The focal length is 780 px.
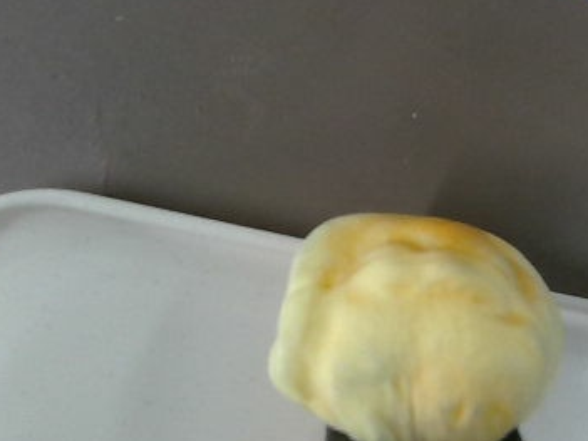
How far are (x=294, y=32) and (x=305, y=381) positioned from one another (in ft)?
0.27

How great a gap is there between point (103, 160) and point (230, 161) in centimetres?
2.9

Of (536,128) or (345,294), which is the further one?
(536,128)

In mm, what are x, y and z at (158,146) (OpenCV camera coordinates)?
(-32, -17, 185)

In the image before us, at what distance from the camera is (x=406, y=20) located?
18.1 centimetres

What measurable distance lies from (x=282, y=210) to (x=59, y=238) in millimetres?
51

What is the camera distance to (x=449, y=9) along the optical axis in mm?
181

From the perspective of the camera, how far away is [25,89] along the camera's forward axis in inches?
7.16

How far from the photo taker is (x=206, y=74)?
0.598ft

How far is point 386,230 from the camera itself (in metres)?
0.15

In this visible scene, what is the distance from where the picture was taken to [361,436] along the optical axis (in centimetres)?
13.7

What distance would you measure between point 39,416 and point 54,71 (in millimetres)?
80

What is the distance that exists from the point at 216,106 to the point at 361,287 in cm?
6.4

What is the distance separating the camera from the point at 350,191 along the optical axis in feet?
0.61

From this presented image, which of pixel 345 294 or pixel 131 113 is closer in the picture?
pixel 345 294

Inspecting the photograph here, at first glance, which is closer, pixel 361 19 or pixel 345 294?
pixel 345 294

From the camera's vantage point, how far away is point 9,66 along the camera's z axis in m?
0.18

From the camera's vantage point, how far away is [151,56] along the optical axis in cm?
18.1

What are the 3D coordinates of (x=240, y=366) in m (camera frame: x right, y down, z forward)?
(-0.013, 0.035, 0.190)

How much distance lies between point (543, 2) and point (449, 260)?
3.08 inches

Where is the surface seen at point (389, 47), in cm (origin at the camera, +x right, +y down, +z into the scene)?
(2.3, -4.1, 18.2)
